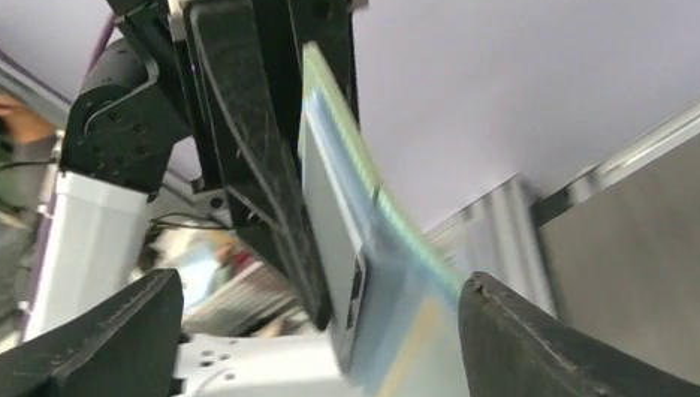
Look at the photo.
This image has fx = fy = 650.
the point at <461, 41> distance from lens - 675 mm
the point at <584, 161> distance from lens - 771 mm
the point at <549, 182> distance from lens - 794 mm
the point at <618, 222> distance from lens - 635 mm
the point at <655, 289> distance from lens - 563 mm
the point at <533, 84> distance from lens - 706 mm
